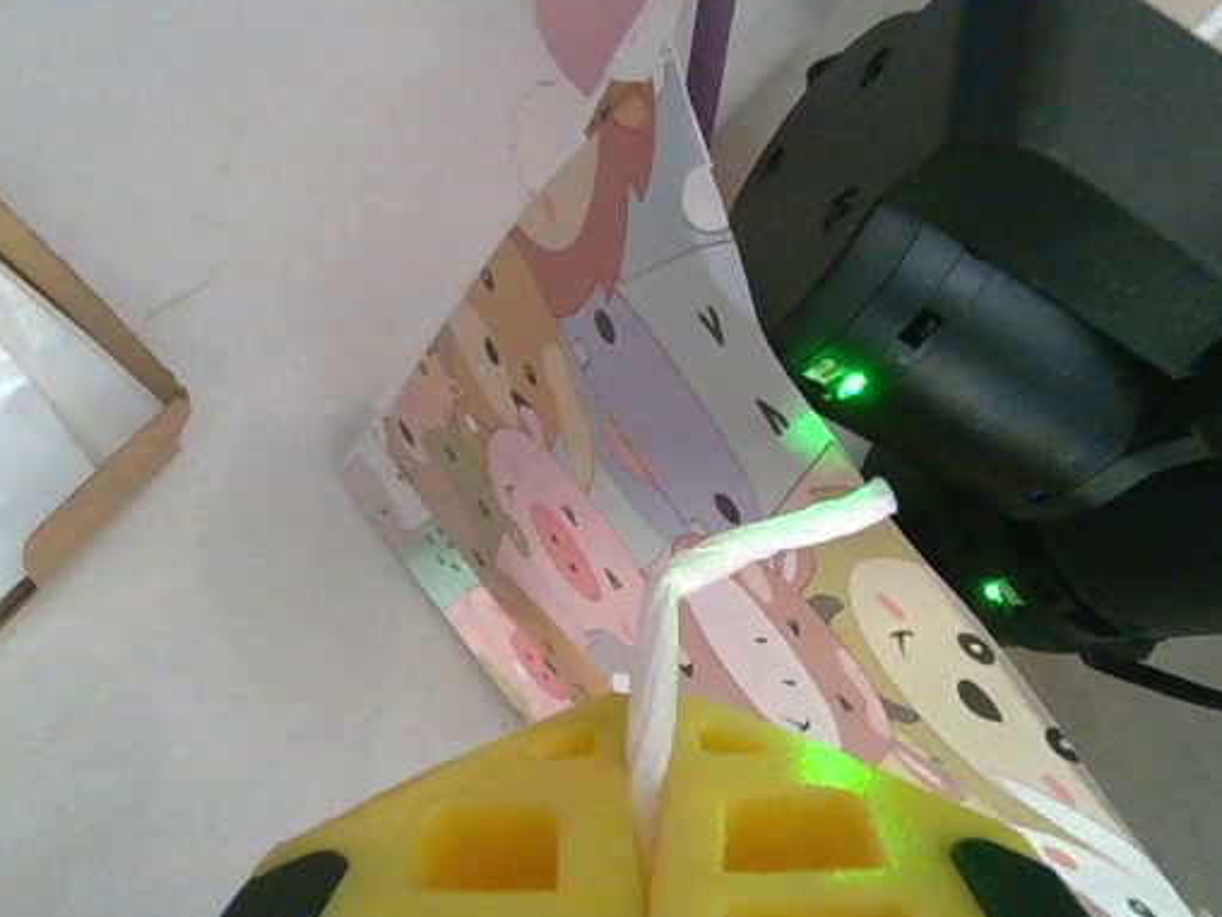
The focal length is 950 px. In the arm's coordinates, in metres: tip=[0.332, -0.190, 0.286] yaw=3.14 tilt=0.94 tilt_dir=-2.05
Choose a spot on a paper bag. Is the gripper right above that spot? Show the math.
Paper bag: pixel (585, 444)
Going straight down, the gripper lands at: (225, 743)
Offset right in the picture: about 0.032 m
Offset up in the picture: about 0.056 m
Picture right, in the arm's axes = (cos(yaw), sin(yaw)) = (cos(3.14), sin(3.14)) = (-1.000, 0.002)
Picture up, in the arm's axes = (-sin(yaw), cos(yaw)) = (-0.002, -1.000)
Move = offset right * picture right + offset up * picture up = 0.032 * (-1.000, 0.002) + 0.056 * (-0.002, -1.000) = (-0.032, -0.056) m
Goal = tip + move = (0.332, -0.190) + (-0.032, -0.056) = (0.300, -0.246) m
Distance to move = sqrt((-0.032)^2 + (-0.056)^2) = 0.064 m
Lined up (within 0.02 m)? 0.064 >= 0.02, so no
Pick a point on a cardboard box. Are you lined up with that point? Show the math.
Cardboard box: pixel (104, 497)
Going straight down, the gripper lands at: (225, 743)
Offset right in the picture: about -0.048 m
Offset up in the picture: about 0.067 m
Picture right, in the arm's axes = (cos(yaw), sin(yaw)) = (cos(3.14), sin(3.14)) = (-1.000, 0.002)
Picture up, in the arm's axes = (-sin(yaw), cos(yaw)) = (-0.002, -1.000)
Move = offset right * picture right + offset up * picture up = -0.048 * (-1.000, 0.002) + 0.067 * (-0.002, -1.000) = (0.048, -0.067) m
Goal = tip + move = (0.332, -0.190) + (0.048, -0.067) = (0.380, -0.257) m
Distance to move = sqrt(0.048^2 + (-0.067)^2) = 0.082 m
Lined up (within 0.02 m)? 0.082 >= 0.02, so no
